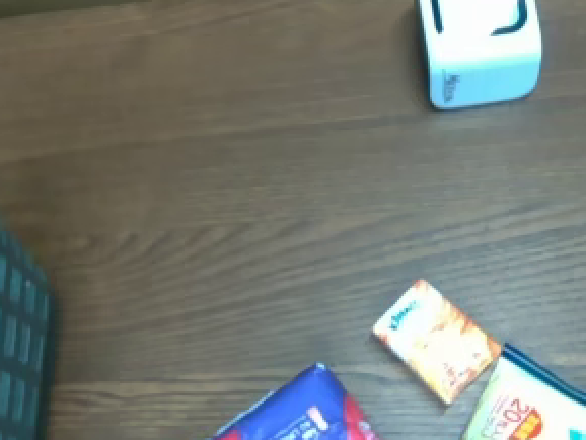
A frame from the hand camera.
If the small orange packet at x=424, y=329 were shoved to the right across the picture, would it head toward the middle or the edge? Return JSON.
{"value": "the edge"}
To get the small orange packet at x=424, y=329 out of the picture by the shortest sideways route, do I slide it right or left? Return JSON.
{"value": "right"}
